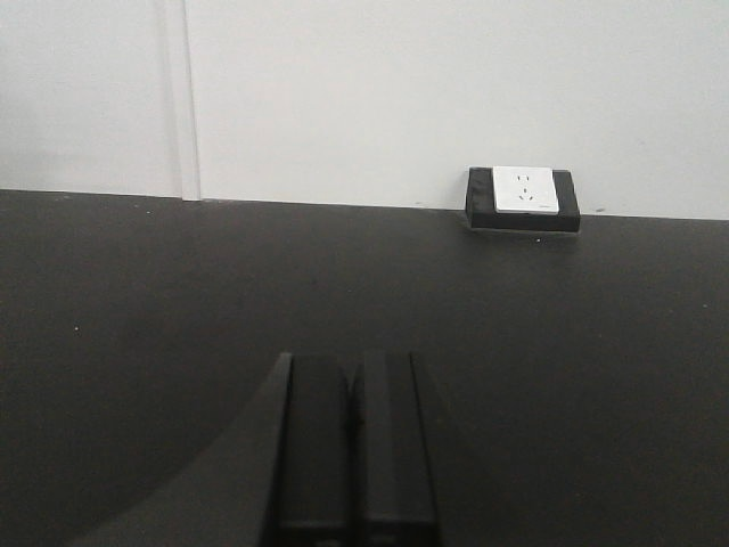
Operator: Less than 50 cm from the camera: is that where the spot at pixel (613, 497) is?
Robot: yes
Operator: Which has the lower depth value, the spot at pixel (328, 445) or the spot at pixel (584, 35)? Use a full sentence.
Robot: From the camera's viewpoint, the closer of the spot at pixel (328, 445) and the spot at pixel (584, 35) is the spot at pixel (328, 445).
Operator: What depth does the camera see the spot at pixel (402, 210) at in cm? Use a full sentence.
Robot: Seen from the camera, the spot at pixel (402, 210) lies at a depth of 84.9 cm.
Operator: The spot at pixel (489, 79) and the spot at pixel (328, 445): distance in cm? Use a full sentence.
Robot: The distance separating the spot at pixel (489, 79) and the spot at pixel (328, 445) is roughly 76.6 cm.
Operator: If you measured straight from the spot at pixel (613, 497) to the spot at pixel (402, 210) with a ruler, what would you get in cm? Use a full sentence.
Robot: The spot at pixel (402, 210) lies at a distance from the spot at pixel (613, 497) of about 56.1 cm.
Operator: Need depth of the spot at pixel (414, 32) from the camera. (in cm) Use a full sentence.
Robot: The estimated depth of the spot at pixel (414, 32) from the camera is 76.2 cm.
